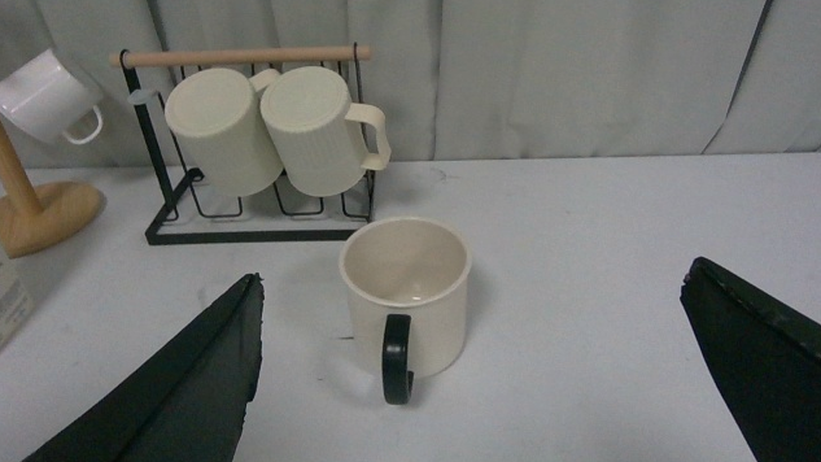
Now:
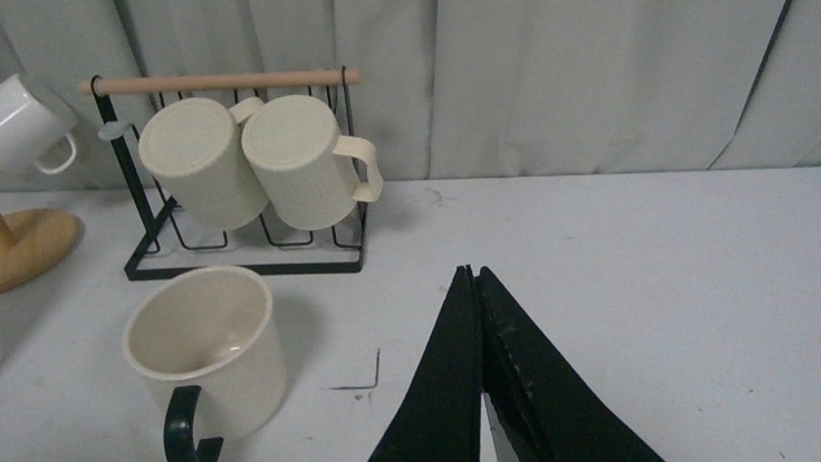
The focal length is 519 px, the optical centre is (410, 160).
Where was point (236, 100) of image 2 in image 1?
[254, 73]
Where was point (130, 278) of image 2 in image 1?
[150, 242]
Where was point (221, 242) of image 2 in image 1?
[236, 210]
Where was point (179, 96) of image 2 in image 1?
[200, 69]
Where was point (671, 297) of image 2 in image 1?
[662, 264]
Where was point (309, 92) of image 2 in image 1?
[322, 66]
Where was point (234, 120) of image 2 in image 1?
[253, 88]
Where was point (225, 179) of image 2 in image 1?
[243, 143]
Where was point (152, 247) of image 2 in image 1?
[171, 215]
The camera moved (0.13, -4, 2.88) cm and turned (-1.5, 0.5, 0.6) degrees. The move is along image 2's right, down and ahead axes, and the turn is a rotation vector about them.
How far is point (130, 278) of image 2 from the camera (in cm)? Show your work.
Same point in image 1: (150, 242)
Lens distortion: small
With the camera's turn undone = (150, 242) rotated by (1.5, -0.5, -0.6) degrees = (146, 231)
Shift in y = 231 - 278 = -47 px
Pixels from centre = 231 - 160 = 71 px
Depth = (focal length · move down - pixels from centre · move ahead) / shift = (519 · (-4) - 71 · 2.88) / (-47) = (-2076 - 204.48) / (-47) = -2280.48 / (-47) = 48.5 cm
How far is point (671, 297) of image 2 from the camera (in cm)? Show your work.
Same point in image 1: (662, 264)
Lens distortion: small
With the camera's turn undone = (662, 264) rotated by (1.5, -0.5, -0.6) degrees = (656, 247)
Shift in y = 247 - 297 = -50 px
Pixels from centre = 247 - 160 = 87 px
Depth = (focal length · move down - pixels from centre · move ahead) / shift = (519 · (-4) - 87 · 2.88) / (-50) = (-2076 - 250.56) / (-50) = -2326.56 / (-50) = 46.5 cm
